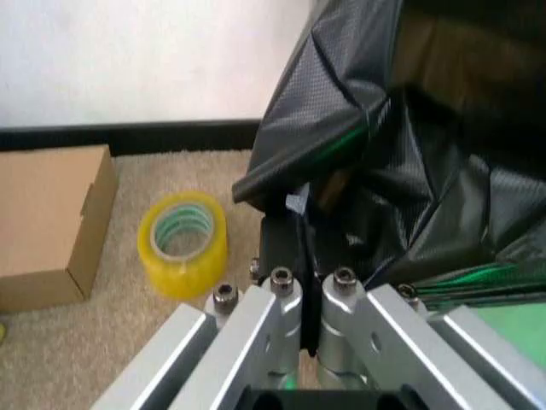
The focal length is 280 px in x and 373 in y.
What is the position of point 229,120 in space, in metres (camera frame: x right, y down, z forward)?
(-0.083, -0.129, 0.529)

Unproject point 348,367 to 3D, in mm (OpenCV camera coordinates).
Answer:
(26, 40, 94)

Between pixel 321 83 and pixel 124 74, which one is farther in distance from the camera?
pixel 124 74

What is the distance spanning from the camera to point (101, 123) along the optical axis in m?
0.50

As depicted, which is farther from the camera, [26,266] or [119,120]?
[119,120]

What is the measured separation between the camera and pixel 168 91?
1.593ft

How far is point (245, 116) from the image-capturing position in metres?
0.53

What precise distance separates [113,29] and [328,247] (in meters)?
0.47

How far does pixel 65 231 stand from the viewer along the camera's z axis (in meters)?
0.35

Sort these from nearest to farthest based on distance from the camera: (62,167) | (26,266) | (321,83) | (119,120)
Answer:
(321,83)
(26,266)
(62,167)
(119,120)

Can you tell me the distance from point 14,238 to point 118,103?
0.23 metres

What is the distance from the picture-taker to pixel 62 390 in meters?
0.30

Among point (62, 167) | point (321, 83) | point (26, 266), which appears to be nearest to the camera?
point (321, 83)

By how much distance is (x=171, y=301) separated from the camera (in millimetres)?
369

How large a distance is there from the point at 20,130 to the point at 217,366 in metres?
0.62

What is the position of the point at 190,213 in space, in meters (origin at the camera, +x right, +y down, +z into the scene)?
(-0.124, 0.004, 0.419)

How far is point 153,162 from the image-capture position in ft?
1.72

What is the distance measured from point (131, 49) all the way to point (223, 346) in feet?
1.58

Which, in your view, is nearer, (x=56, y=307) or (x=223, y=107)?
(x=56, y=307)

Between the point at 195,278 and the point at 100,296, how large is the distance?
0.13 metres

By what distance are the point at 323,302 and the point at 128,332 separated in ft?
1.08

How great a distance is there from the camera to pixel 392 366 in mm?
70

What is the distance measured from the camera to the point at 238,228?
448mm
